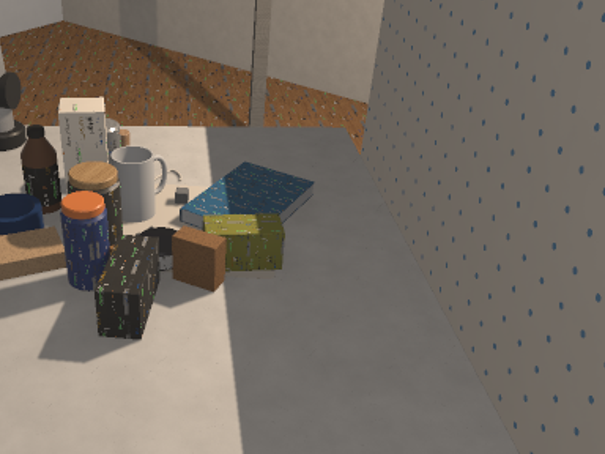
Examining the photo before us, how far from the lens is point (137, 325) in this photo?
91.6cm

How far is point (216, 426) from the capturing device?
32.01 inches

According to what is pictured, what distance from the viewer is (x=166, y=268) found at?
3.511ft

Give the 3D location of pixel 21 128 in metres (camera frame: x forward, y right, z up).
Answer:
(1.403, -0.594, 0.207)

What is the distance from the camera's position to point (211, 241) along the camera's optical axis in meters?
1.014

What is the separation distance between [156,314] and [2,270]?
9.95 inches

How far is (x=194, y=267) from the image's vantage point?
103.0 centimetres

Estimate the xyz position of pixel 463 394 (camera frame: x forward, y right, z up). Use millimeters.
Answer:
(907, 208, -220)

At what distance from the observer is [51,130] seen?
149.1 centimetres

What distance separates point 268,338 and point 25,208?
0.507 m

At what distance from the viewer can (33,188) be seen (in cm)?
116.1

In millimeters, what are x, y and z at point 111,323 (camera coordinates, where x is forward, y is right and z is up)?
(915, -264, -134)

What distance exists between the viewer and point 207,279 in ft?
3.387

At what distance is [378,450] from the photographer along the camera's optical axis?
0.811 meters
